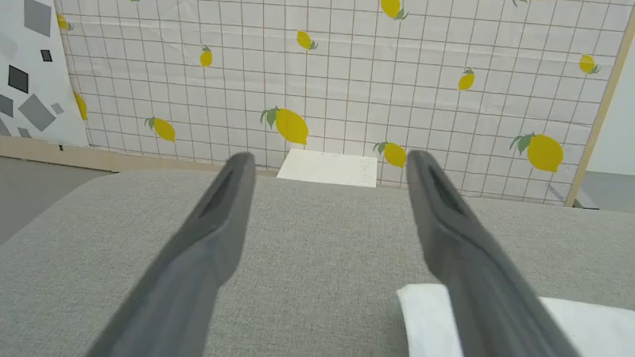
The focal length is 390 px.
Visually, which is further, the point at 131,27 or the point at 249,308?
the point at 131,27

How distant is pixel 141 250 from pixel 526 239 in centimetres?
34.4

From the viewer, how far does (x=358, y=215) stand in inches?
15.37

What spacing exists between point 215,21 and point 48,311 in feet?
2.398

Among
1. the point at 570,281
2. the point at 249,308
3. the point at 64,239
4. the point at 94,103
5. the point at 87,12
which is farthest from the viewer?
the point at 94,103

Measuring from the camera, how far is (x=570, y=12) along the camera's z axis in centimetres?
73.8

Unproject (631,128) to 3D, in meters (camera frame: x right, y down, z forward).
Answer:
(0.840, -0.131, 1.021)

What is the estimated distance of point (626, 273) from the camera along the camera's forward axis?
32.8 cm

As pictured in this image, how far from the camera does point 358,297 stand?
0.974ft

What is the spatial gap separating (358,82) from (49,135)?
89.5 cm

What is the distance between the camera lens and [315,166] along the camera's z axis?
93.2 cm

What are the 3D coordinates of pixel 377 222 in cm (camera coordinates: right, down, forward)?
(5.7, 4.1, 38.2)

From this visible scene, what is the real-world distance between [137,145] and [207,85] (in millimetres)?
295

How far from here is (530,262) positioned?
13.30 inches

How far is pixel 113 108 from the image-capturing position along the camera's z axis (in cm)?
101.5

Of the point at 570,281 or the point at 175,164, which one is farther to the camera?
the point at 175,164

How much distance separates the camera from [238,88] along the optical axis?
93.1 cm

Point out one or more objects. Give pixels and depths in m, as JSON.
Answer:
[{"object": "tiled lemon-print panel", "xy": [325, 48], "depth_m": 0.851}]
